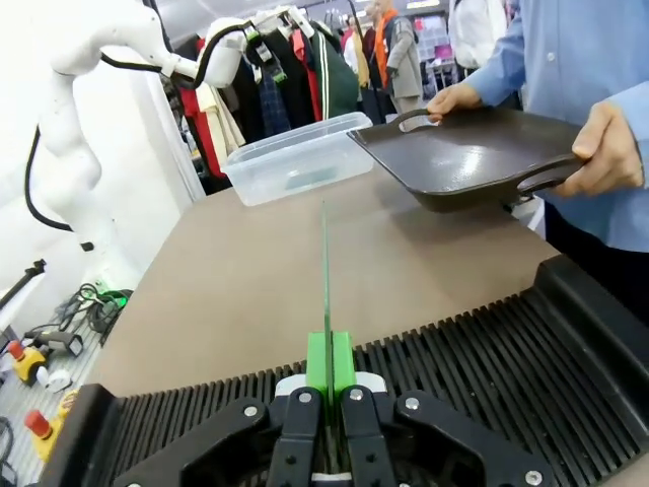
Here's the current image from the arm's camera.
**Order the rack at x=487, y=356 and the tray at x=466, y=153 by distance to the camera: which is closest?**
The rack is the nearer one.

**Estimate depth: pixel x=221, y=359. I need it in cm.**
Somewhere near 35.2 centimeters.

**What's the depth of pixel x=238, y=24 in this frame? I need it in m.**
The camera is 0.655 meters from pixel x=238, y=24.

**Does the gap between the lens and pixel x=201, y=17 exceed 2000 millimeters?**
yes

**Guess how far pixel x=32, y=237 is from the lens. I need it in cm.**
Depth: 118.8 centimeters.

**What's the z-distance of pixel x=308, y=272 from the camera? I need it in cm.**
Roughly 46.2 centimeters from the viewpoint.

